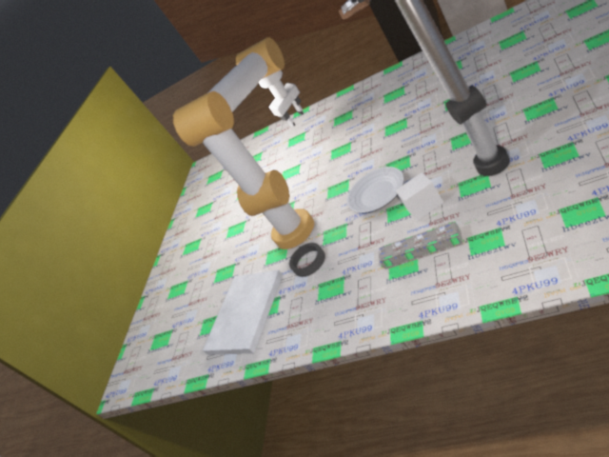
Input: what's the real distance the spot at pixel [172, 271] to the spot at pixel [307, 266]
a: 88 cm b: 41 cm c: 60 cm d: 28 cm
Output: c: 60 cm
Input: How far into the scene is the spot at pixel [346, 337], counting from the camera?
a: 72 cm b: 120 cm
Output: b: 120 cm
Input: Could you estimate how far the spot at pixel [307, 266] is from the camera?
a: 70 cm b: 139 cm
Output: b: 139 cm
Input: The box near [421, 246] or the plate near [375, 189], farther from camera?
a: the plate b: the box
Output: a: the plate
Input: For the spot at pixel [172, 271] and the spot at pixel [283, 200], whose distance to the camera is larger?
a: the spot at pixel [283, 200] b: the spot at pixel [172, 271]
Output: b: the spot at pixel [172, 271]
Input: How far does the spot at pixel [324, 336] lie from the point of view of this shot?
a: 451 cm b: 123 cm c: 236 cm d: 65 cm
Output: b: 123 cm
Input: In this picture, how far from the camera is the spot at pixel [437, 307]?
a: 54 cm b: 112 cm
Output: b: 112 cm
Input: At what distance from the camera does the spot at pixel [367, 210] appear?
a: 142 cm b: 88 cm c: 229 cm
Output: a: 142 cm
